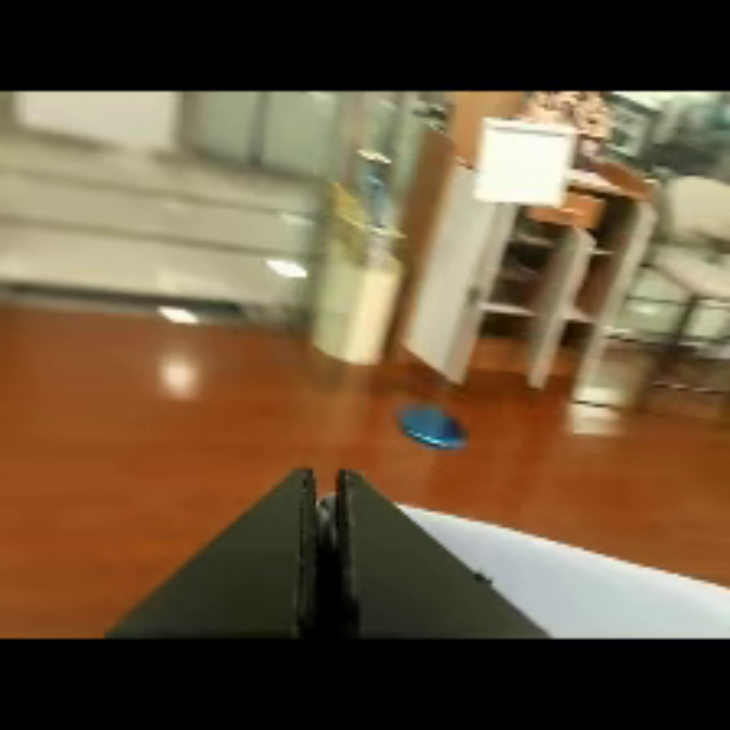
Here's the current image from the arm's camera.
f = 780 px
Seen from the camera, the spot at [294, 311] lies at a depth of 247.9 centimeters.
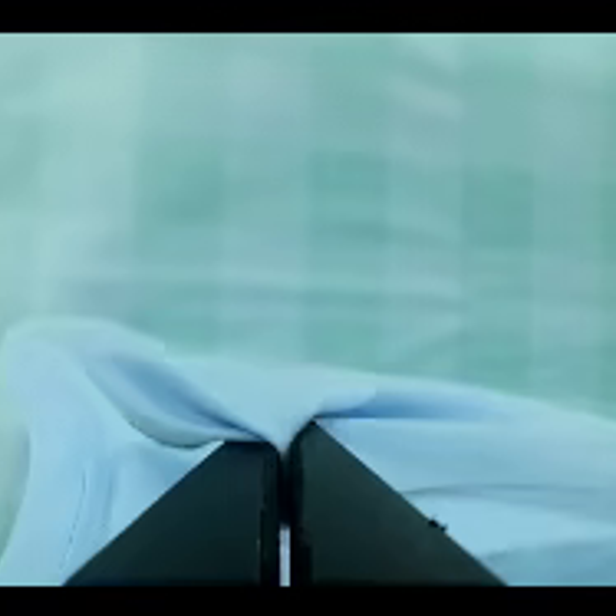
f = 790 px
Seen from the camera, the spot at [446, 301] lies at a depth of 37.6 centimeters.
